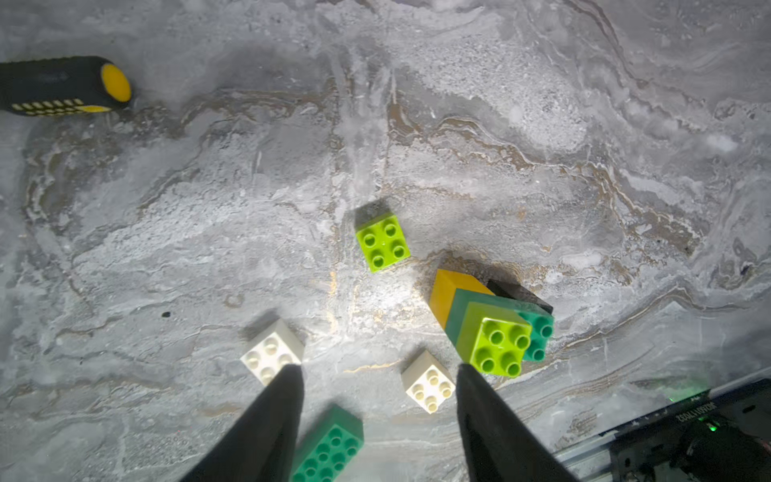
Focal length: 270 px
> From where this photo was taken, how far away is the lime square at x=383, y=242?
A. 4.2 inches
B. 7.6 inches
B
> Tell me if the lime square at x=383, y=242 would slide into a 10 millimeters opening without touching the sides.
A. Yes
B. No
B
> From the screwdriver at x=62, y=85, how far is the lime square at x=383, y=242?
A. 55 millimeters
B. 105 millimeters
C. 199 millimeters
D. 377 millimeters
C
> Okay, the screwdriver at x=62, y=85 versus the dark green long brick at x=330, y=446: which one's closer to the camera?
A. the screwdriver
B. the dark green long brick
A
